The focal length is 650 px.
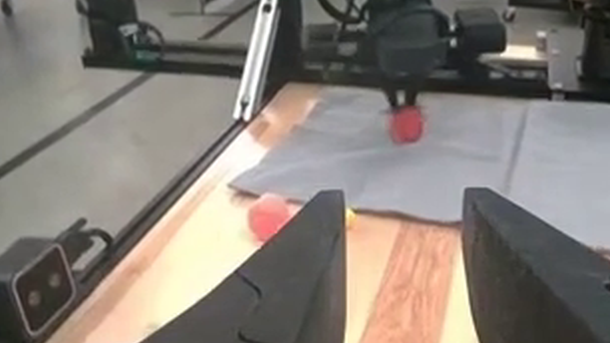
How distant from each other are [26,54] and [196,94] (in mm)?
1148

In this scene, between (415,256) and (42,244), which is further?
(415,256)

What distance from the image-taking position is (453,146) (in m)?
0.59

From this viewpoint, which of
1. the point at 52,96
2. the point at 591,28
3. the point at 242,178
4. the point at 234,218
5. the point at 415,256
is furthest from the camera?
the point at 52,96

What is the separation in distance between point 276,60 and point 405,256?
34.7 cm

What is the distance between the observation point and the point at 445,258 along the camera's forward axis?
1.502 feet

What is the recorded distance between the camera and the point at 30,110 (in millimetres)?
2813

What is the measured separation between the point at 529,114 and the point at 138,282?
397mm

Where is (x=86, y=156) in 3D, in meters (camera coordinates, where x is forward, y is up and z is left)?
(2.413, 0.060, 0.791)

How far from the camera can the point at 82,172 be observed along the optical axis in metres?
2.31

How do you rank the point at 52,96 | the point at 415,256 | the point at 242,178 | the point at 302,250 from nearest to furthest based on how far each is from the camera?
1. the point at 302,250
2. the point at 415,256
3. the point at 242,178
4. the point at 52,96

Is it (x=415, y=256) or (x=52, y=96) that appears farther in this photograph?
(x=52, y=96)

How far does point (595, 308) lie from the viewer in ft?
0.21

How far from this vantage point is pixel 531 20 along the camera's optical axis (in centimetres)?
93.7

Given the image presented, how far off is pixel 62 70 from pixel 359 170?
2.97m

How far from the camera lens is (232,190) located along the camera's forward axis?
0.55m

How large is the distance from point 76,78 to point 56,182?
39.96 inches

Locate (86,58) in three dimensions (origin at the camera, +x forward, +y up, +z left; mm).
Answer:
(846, 147, 282)

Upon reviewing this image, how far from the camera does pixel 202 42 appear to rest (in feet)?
2.76

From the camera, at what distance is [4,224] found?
2038 mm

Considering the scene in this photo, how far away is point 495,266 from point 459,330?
0.33m

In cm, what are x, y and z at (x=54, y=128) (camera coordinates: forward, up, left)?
(264.0, 17.7, 99.5)

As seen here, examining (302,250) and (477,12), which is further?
(477,12)
